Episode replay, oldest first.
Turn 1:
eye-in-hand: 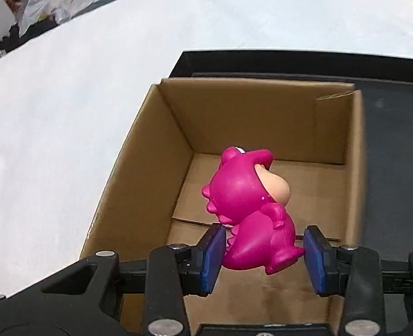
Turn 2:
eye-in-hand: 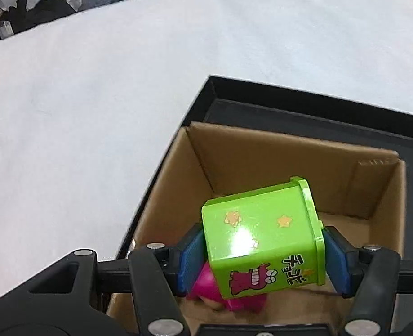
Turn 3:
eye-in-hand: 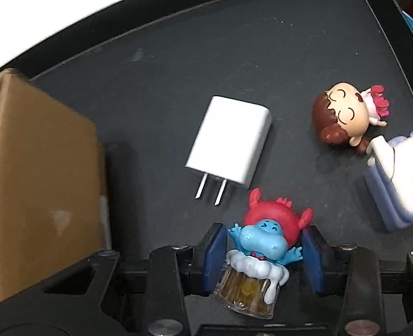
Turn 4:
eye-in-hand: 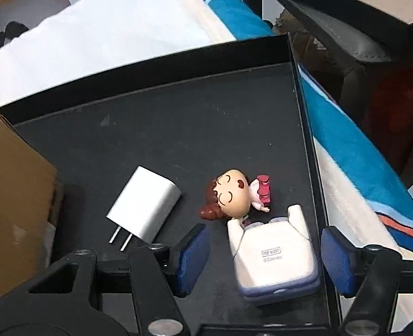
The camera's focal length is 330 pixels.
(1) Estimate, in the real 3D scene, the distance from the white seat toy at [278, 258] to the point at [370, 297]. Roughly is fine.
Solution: about 10 cm
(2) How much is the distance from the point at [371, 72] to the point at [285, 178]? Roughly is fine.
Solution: about 18 cm
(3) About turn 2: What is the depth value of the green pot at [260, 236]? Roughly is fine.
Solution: about 12 cm
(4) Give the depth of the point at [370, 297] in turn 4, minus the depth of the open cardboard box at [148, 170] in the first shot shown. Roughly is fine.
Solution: -19 cm
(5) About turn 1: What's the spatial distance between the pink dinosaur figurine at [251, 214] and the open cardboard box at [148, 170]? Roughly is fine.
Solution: about 13 cm
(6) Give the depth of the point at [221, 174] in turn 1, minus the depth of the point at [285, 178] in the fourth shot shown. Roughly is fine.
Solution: -8 cm
